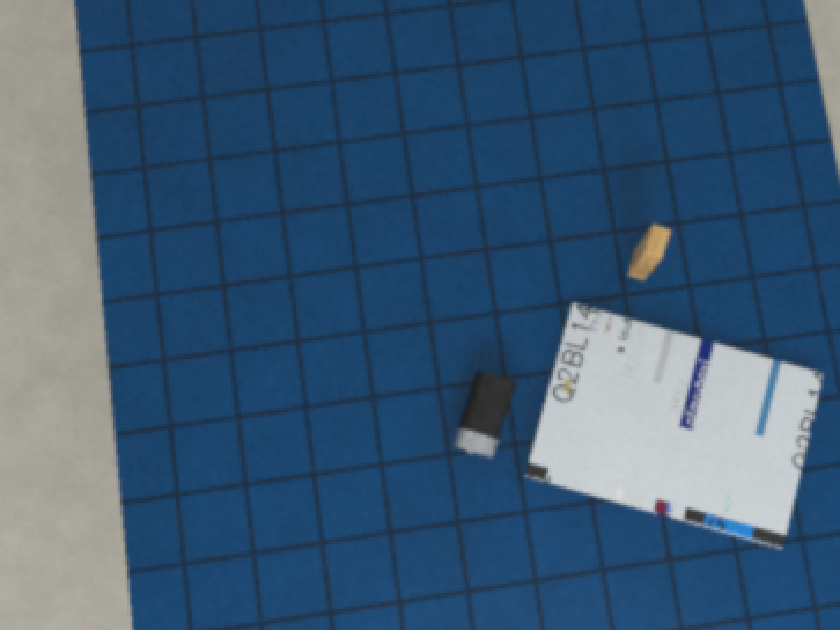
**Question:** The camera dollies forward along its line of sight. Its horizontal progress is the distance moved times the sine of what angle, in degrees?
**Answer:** 10°

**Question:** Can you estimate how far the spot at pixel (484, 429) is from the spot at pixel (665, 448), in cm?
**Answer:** 15 cm

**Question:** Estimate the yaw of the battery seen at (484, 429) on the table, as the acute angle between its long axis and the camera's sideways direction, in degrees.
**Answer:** 72°

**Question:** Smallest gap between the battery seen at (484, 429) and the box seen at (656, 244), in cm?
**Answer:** 13 cm

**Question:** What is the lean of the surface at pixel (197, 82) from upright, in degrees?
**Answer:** 90°

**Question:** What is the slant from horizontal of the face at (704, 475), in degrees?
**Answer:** 0°

